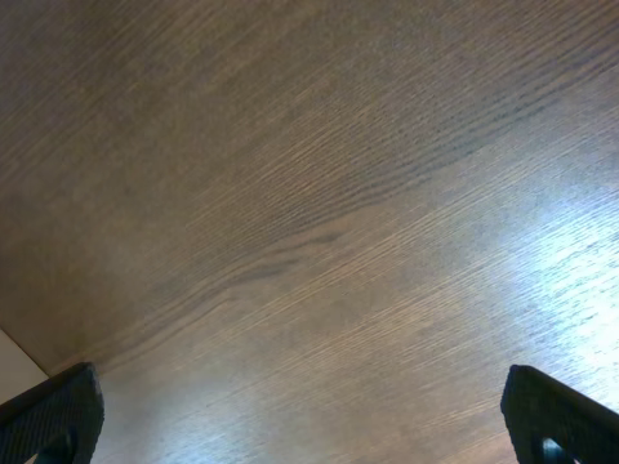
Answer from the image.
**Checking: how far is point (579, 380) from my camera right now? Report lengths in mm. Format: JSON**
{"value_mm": 323}

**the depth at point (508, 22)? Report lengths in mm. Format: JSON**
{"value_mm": 255}

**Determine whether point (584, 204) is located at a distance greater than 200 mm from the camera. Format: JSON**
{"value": true}

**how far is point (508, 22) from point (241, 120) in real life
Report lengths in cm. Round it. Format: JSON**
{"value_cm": 18}

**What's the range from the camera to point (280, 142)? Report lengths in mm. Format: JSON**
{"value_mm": 292}

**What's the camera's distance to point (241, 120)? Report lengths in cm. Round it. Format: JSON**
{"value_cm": 29}

